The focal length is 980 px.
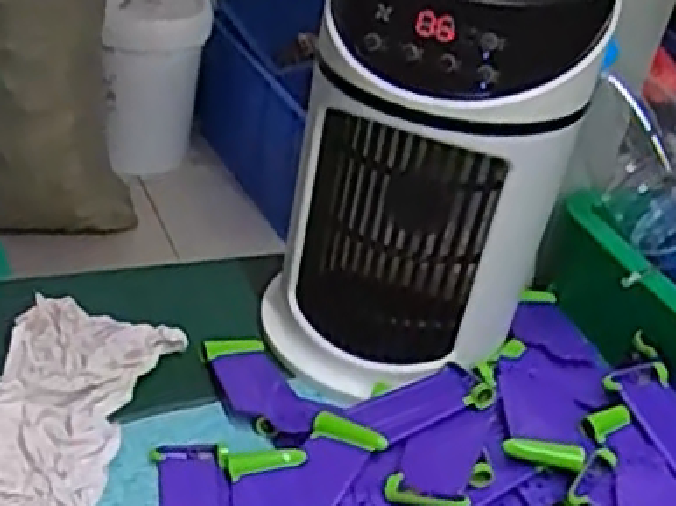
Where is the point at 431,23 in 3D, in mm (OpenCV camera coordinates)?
(39, -98, 445)

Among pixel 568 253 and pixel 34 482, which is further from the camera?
pixel 568 253

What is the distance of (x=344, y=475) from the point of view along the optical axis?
1.520 ft

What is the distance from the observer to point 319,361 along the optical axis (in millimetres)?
544

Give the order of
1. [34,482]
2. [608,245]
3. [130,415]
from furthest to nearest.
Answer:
[608,245] → [130,415] → [34,482]

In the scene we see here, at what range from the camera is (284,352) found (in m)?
0.56

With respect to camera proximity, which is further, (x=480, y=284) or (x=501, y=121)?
(x=480, y=284)

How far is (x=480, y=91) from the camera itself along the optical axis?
0.45 metres

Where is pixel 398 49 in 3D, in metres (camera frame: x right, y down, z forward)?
(0.026, -0.090, 0.460)

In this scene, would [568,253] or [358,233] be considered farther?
[568,253]

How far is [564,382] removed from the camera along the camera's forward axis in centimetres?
53.2

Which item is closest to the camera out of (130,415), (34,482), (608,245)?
(34,482)

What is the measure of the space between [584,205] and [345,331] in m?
0.16

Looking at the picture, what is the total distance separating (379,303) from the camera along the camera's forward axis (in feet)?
1.73

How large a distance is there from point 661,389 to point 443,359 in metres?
0.11

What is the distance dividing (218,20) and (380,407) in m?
1.68

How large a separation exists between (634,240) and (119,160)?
184.9 cm

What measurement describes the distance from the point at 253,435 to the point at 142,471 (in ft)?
0.21

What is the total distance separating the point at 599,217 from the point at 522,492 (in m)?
0.19

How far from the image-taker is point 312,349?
555mm

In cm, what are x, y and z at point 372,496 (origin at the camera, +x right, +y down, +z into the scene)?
(1.6, 11.4, 45.7)

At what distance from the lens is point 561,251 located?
60.9 cm

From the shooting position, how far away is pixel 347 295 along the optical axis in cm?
53.4
